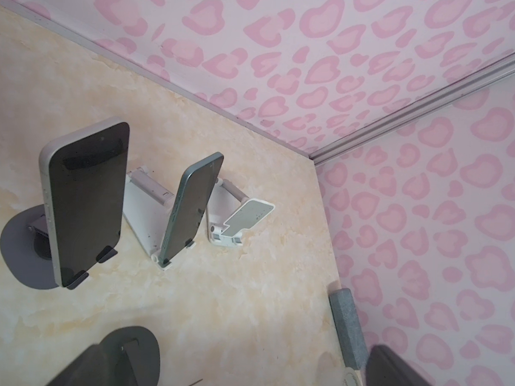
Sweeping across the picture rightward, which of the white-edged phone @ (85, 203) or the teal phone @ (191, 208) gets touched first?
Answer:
the white-edged phone
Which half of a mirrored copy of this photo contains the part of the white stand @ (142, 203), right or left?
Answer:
right
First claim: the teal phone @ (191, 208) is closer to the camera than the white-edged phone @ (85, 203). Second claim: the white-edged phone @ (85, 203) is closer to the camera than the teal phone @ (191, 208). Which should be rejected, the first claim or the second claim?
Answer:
the first claim
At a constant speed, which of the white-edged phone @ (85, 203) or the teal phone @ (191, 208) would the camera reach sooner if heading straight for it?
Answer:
the white-edged phone
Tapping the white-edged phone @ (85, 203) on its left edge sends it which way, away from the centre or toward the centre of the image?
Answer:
toward the centre
